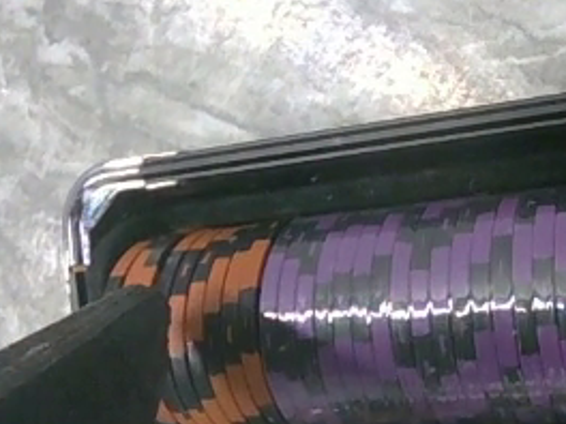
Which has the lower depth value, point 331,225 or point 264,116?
point 331,225
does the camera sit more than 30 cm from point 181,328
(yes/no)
no
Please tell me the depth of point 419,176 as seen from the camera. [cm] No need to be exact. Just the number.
16
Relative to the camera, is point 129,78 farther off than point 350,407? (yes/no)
yes
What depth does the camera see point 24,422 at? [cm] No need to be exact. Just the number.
11
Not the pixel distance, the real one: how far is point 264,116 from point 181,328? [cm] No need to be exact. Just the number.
6
